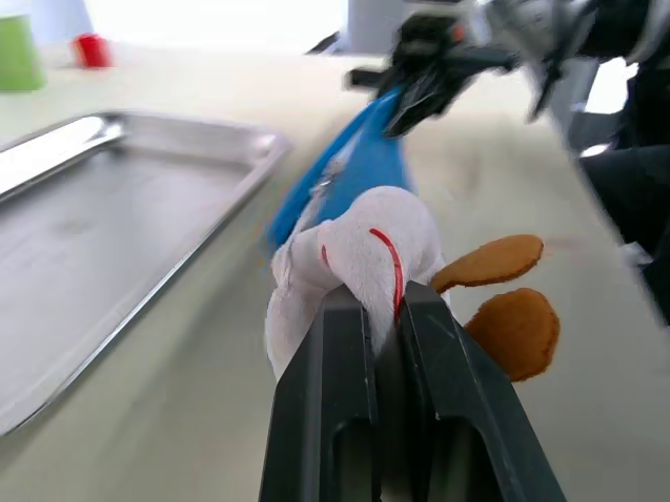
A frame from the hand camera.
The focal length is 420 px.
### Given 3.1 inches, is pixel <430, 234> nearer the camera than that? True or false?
false

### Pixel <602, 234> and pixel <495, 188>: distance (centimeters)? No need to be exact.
Looks like 8 centimeters.

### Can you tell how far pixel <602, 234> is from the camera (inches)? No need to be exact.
Estimated at 11 inches.

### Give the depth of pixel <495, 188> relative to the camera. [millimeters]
Approximately 322 millimeters.

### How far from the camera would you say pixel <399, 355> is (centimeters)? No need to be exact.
7 centimeters.

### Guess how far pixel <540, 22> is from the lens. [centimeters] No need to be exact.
I'd say 30 centimeters.

